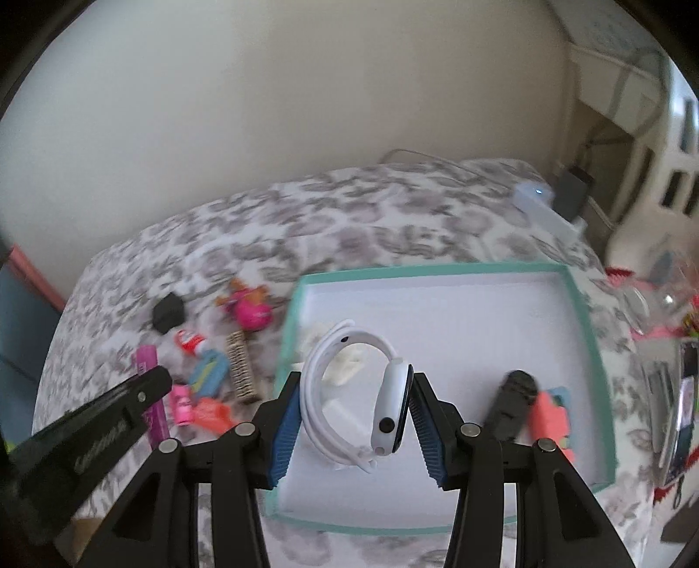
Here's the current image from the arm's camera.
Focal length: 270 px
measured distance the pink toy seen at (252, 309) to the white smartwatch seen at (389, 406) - 21 cm.
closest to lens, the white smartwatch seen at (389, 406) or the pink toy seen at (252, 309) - The white smartwatch.
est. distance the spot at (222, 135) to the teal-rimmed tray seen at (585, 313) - 63 cm.
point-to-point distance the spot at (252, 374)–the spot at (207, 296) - 15 cm.
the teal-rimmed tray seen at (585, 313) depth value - 19 cm.
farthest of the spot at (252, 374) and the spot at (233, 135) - The spot at (233, 135).
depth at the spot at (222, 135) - 40 cm.
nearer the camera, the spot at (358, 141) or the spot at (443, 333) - The spot at (443, 333).
